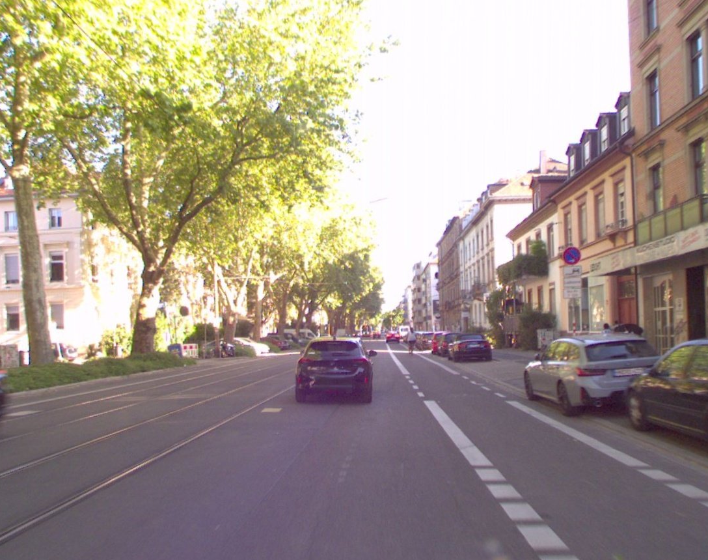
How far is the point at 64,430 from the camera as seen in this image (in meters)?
10.0

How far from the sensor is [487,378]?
21331 mm

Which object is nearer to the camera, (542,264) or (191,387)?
(191,387)

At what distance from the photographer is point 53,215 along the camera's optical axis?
4887cm

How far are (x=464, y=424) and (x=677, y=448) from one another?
327cm

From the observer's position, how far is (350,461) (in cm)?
723

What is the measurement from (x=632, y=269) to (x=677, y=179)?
4.00 metres

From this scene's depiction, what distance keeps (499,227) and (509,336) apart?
13.4 metres

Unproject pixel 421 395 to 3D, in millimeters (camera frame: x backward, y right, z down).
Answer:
(-15209, 1629, 2803)

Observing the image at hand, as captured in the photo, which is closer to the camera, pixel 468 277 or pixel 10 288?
pixel 10 288

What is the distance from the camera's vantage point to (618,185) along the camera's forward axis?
26.5 meters

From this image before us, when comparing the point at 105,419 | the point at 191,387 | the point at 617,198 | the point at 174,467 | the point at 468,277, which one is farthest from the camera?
the point at 468,277

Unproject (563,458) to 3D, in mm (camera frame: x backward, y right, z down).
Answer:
(-7315, 2468, 2090)

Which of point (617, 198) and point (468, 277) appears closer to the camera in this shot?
point (617, 198)

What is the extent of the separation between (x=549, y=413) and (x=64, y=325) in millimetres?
43835

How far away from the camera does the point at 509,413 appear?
1155 cm

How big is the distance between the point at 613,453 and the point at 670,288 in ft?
59.4

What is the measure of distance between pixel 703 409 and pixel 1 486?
25.4 ft

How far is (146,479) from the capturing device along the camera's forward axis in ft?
20.8

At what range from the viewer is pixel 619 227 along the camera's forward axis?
2635 centimetres

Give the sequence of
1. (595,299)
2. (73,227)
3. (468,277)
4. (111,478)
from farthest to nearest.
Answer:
1. (468,277)
2. (73,227)
3. (595,299)
4. (111,478)

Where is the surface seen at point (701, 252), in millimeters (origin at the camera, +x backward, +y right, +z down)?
(-19368, 10580, -754)

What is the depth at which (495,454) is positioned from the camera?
7528 mm
